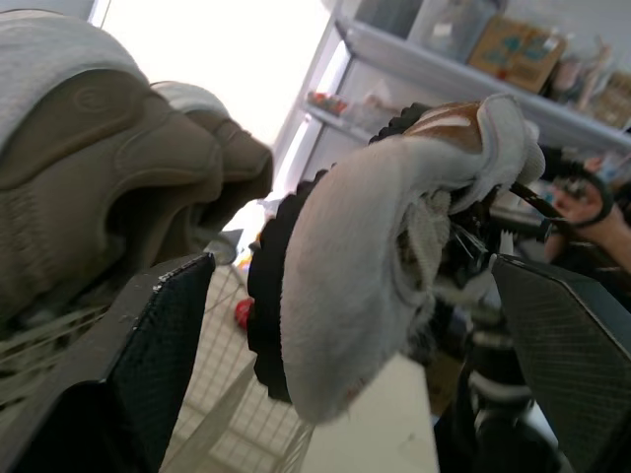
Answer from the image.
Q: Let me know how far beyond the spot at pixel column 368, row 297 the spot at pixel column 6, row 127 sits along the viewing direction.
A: Approximately 2.3in
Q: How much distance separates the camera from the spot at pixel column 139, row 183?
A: Approximately 6.3in
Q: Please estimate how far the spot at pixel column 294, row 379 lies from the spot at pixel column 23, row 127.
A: Approximately 5.7in
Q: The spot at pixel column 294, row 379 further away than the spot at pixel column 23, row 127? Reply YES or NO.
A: NO
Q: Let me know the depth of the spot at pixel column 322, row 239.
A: Approximately 3.4in
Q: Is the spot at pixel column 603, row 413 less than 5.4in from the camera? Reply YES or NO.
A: YES
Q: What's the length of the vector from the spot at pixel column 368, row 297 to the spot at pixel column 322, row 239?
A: Approximately 0.6in
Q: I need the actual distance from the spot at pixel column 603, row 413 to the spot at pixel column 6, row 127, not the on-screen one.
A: Approximately 7.8in
